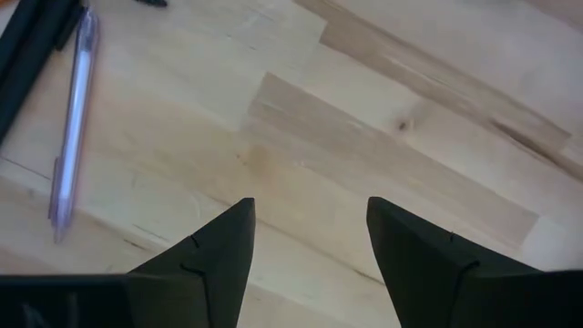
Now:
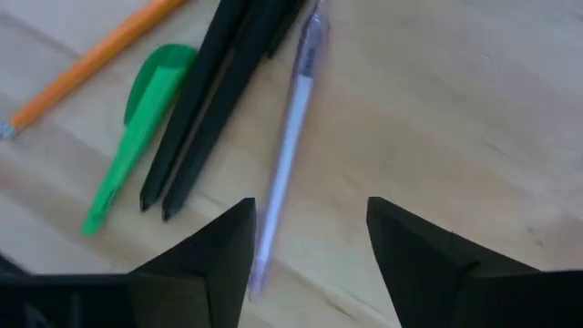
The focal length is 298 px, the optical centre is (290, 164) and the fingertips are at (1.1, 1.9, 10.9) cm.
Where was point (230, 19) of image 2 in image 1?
[24, 25]
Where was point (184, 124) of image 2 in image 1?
out of view
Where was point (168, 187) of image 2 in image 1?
out of view
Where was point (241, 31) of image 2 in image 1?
[33, 29]
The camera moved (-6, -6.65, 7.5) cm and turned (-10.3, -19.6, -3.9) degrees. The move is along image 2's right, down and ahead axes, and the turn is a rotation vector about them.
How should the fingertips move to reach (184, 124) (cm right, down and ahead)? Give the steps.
Match in image 1: out of view, so can't triangulate
Depth ≈ 13.5 cm
Right of the camera = (x − centre x) × depth ÷ focal length = (184 − 290) × 13.5 ÷ 298 = -4.8 cm
Down from the camera = (y − centre y) × depth ÷ focal length = (124 − 164) × 13.5 ÷ 298 = -1.8 cm
From the fingertips = (right, down, depth) − fingertips = (-4.8, -1.8, 13.5) − (1.1, 1.9, 10.9) = (-5.9, -3.7, 2.6) cm
Is that point where the fingertips would close? no
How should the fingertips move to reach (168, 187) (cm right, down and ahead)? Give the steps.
Match in image 1: out of view, so can't triangulate
Depth ≈ 15.7 cm
Right of the camera = (x − centre x) × depth ÷ focal length = (168 − 290) × 15.7 ÷ 298 = -6.4 cm
Down from the camera = (y − centre y) × depth ÷ focal length = (187 − 164) × 15.7 ÷ 298 = 1.2 cm
From the fingertips = (right, down, depth) − fingertips = (-6.4, 1.2, 15.7) − (1.1, 1.9, 10.9) = (-7.5, -0.7, 4.8) cm
Is that point where the fingertips would close? no
